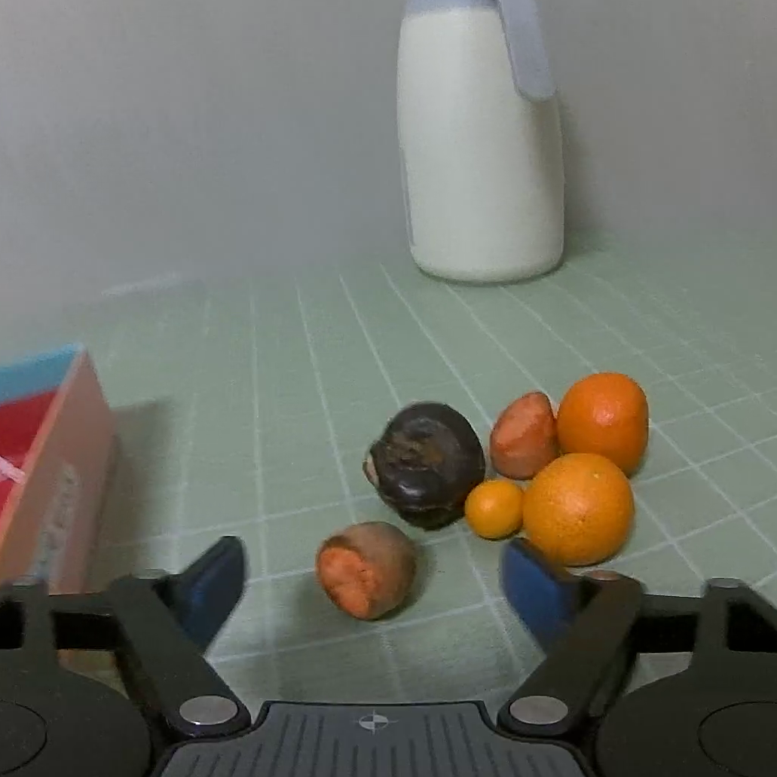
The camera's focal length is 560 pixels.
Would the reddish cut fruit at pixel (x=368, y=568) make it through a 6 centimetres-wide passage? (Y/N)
Y

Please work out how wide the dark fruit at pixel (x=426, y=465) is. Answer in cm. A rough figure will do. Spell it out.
Four centimetres

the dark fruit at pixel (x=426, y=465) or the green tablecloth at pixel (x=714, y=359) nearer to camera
The dark fruit

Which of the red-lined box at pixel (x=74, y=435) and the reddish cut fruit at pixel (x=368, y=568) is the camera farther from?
The red-lined box

